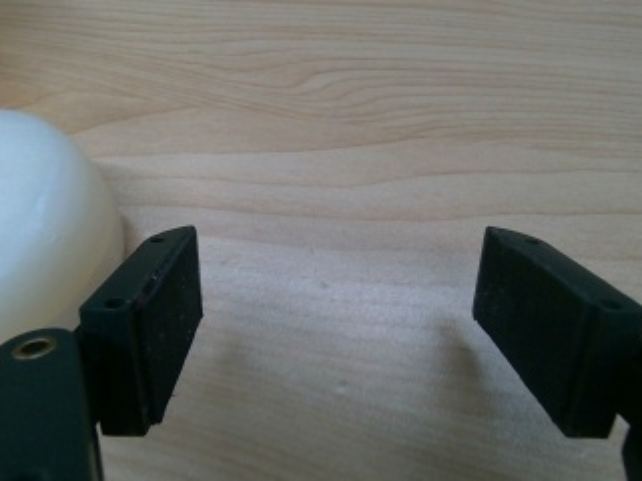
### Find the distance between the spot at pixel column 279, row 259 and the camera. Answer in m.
approx. 0.125 metres

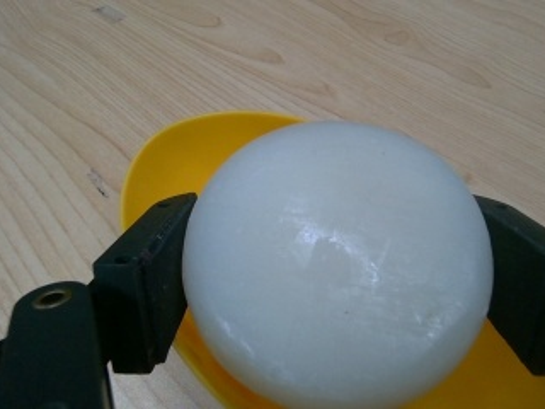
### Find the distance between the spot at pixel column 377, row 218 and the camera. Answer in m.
approx. 0.071 metres

